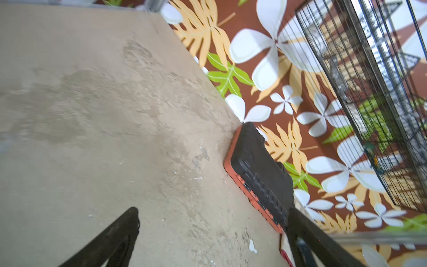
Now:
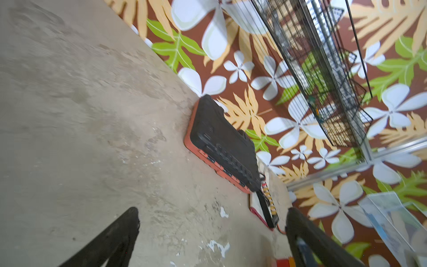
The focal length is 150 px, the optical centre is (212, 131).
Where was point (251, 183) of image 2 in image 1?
[285, 223]
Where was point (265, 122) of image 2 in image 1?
[308, 159]
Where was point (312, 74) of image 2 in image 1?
[372, 118]
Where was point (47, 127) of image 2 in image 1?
[131, 134]
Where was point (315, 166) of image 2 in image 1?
[366, 223]
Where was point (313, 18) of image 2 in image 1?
[378, 62]
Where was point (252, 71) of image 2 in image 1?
[300, 106]
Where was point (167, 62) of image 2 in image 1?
[217, 87]
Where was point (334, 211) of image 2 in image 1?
out of view
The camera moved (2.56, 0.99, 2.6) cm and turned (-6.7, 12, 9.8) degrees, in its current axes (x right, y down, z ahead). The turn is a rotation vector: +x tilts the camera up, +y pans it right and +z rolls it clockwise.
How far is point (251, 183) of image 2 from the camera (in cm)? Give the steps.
Same point in image 1: (285, 223)
Lens distortion: small, but non-square pixels can throw off triangulation
Depth ≈ 41.5 cm
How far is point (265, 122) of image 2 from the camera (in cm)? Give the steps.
Same point in image 1: (308, 159)
Lens distortion: small
With the camera's turn undone = (308, 159) rotated by (6.7, -12, -9.8) degrees = (269, 127)
Parallax in y = 127 - 122 = 5 px, too small to triangulate
Depth ≈ 63.3 cm
